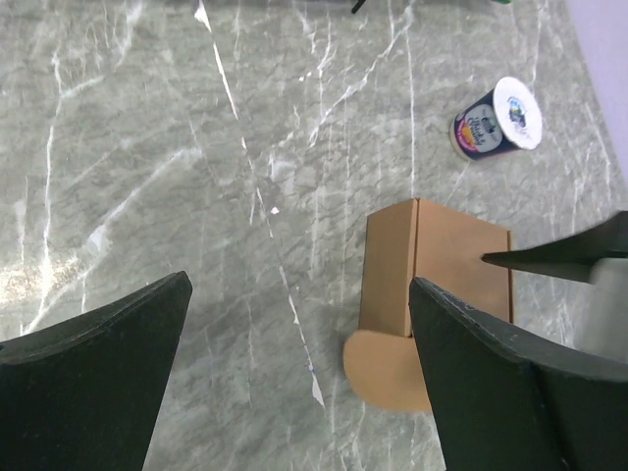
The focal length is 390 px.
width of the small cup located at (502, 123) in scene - 5.9 centimeters
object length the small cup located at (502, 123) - 8.7 centimeters
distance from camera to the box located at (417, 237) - 27.8 centimeters
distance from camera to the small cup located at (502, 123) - 34.8 centimeters
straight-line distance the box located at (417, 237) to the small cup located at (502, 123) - 16.0 centimeters
